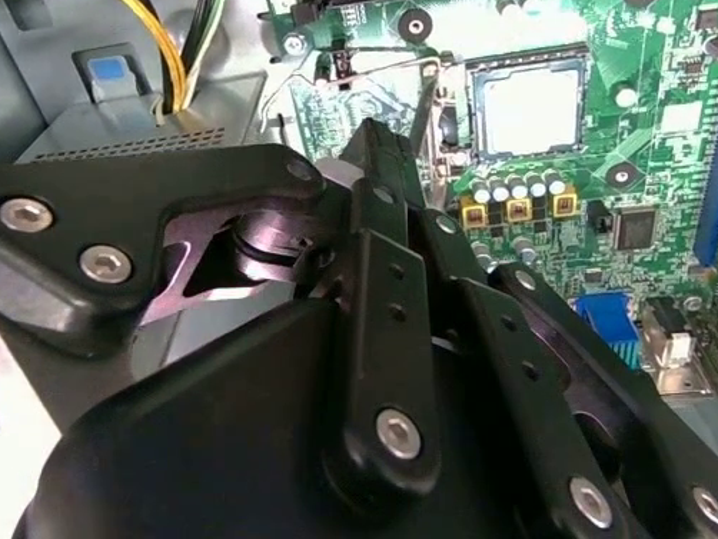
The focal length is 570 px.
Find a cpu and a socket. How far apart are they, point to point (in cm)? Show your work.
Cpu: at (528, 106), depth ~ 20.5 cm
Socket: at (446, 110), depth ~ 21.1 cm
Difference across the image ~ 2.9 cm
Depth difference = 21.1 - 20.5 = 0.6 cm
Distance = sqrt(difference across the image**2 + depth difference**2) = sqrt(2.9**2 + 0.6**2) = 3.0 cm
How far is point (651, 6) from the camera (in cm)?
18.8
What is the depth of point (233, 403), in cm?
6.6
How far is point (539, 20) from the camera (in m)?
0.192
